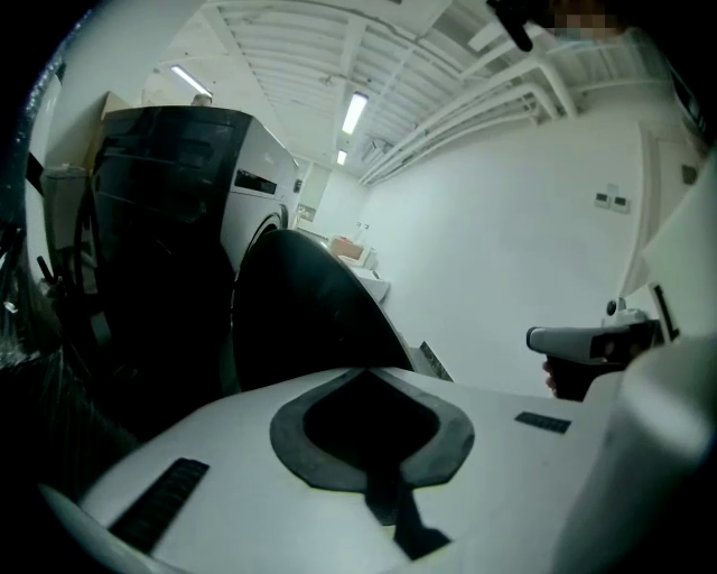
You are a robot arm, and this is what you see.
Say the depth of pixel x=440, y=149. Roughly 1.96 meters from the viewpoint.
Say the depth of pixel x=493, y=239. Roughly 1.04 meters from the viewpoint.
Say the depth of pixel x=404, y=295. Roughly 1.90 meters from the viewpoint.
Say the depth of pixel x=409, y=239. Roughly 2.17 meters from the viewpoint.
Say the depth of pixel x=380, y=147. Roughly 2.78 meters from the viewpoint.
Say the depth of pixel x=312, y=159. Roughly 4.95 meters from the viewpoint.
What's the z-distance of pixel x=234, y=251 from the camera? I'd say 0.30 meters.
Determine the distance from pixel x=312, y=159 to pixel x=380, y=147. About 3.45 meters.
